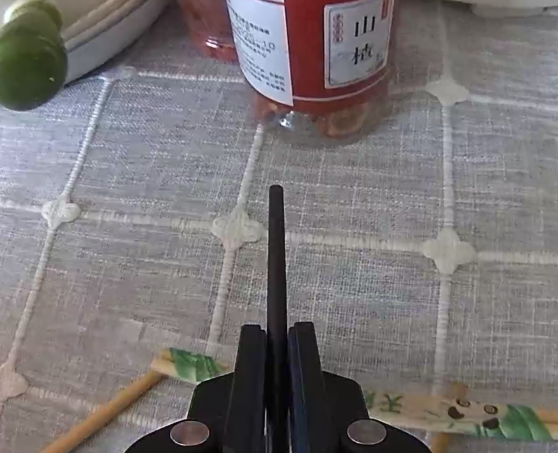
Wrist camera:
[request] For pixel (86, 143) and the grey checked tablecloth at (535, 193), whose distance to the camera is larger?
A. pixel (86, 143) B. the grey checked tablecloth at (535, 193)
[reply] A
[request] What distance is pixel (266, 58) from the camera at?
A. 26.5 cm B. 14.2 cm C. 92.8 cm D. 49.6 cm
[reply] B
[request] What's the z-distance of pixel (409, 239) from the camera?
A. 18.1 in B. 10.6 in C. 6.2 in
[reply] C
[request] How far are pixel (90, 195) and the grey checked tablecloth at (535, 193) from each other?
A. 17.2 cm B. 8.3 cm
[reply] A
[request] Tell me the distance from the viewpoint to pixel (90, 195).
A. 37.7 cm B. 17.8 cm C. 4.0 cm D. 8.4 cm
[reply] B
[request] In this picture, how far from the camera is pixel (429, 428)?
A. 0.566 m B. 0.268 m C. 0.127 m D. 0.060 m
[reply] C
